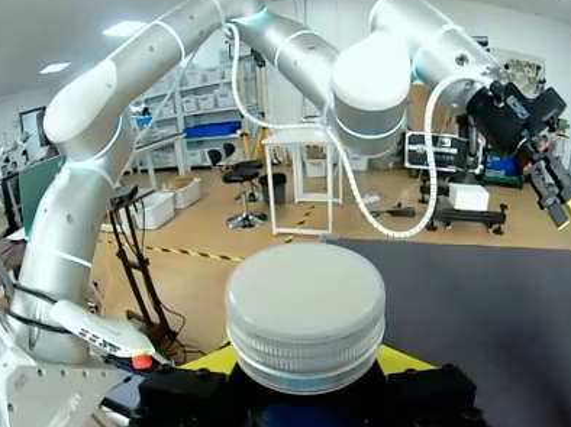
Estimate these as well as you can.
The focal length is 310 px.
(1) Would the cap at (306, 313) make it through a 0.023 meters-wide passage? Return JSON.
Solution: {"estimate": false}
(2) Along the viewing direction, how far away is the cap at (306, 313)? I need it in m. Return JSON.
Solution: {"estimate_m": 0.073}
